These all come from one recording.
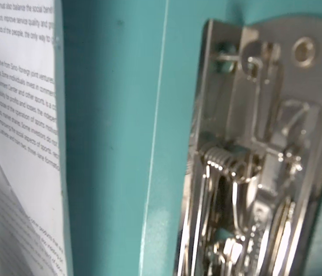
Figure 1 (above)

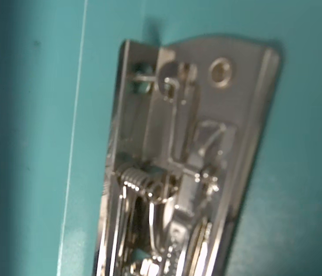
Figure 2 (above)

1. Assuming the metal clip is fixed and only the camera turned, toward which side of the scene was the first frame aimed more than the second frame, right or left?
left
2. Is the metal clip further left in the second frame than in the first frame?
yes
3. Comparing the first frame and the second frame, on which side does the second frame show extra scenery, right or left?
right
